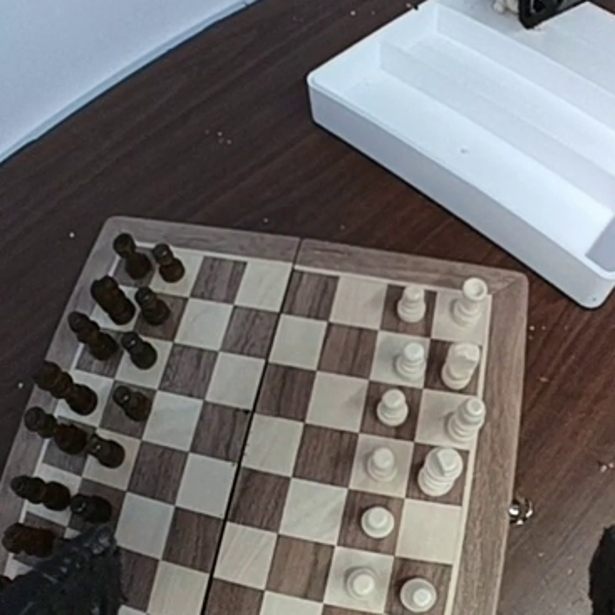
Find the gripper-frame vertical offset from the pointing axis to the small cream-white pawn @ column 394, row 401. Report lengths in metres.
Down by 0.082 m.
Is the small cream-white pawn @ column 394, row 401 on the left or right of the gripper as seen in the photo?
Right.
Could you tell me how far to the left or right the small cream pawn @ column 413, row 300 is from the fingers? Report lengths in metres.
Right by 0.030 m.
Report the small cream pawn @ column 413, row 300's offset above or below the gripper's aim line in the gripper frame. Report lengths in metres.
Down by 0.051 m.
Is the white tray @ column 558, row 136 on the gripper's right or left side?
Right.
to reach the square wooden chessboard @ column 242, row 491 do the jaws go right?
No.
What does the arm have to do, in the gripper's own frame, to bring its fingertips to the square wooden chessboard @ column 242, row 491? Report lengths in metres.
Left by 0.060 m, down by 0.129 m and forward by 0.141 m.
